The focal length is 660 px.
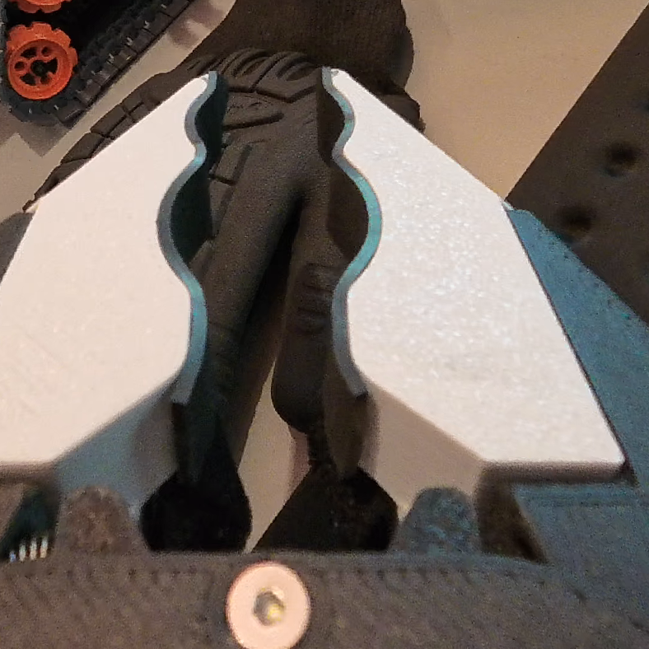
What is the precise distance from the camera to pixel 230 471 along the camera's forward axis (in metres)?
0.198

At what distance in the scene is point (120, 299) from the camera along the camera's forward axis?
0.080 meters

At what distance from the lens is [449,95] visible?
0.218m

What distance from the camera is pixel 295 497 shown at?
7.02 inches

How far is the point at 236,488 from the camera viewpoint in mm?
197

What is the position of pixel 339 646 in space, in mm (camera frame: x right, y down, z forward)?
(1, 21, 55)

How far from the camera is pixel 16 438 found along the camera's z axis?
0.068 m

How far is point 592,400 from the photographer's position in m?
0.075

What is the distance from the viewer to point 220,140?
4.77 inches

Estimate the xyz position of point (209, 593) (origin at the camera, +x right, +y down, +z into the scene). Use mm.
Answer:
(-9, 19, 57)

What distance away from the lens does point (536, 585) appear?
0.193 feet
